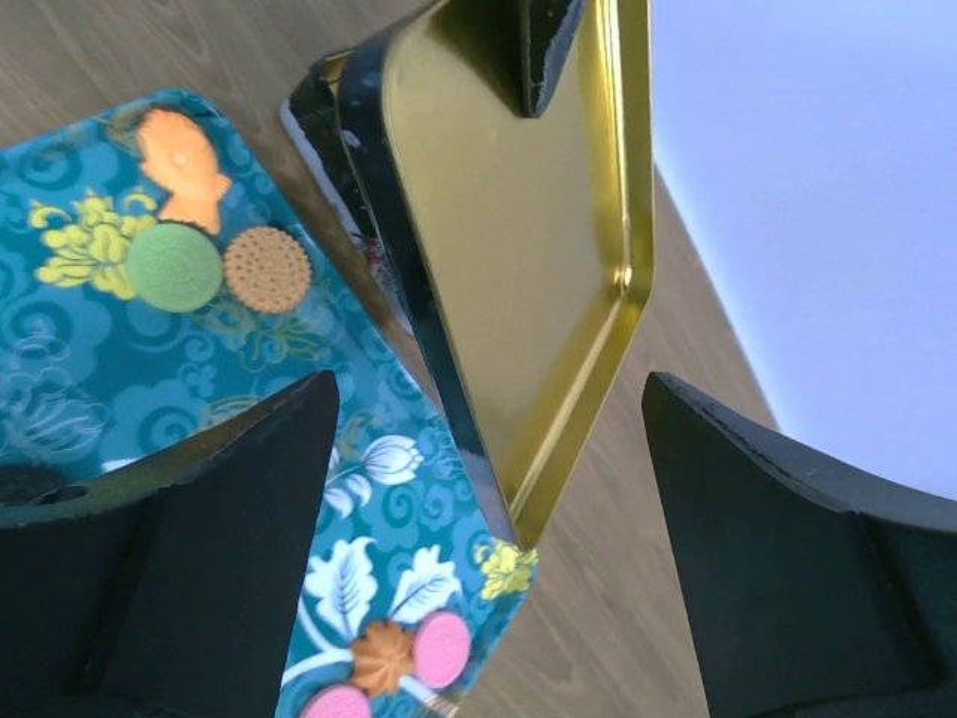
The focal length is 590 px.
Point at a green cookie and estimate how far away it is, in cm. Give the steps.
Position in the image: (174, 265)
Opposite edges: (174, 223), (174, 311)
Apparent span = 311 - 223 = 88 px
Real span ≈ 4.5 cm
Distance = focal length × real span / apparent span = 590 × 4.5 / 88 = 30.2 cm
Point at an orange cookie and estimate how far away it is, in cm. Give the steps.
Position in the image: (266, 265)
Opposite edges: (225, 270), (310, 270)
Apparent span = 310 - 225 = 85 px
Real span ≈ 4.6 cm
Distance = focal length × real span / apparent span = 590 × 4.6 / 85 = 31.9 cm
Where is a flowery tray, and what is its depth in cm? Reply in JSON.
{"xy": [111, 377], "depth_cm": 27.3}
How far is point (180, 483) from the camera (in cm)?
7.4
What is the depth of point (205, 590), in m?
0.081
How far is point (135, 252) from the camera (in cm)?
27.9
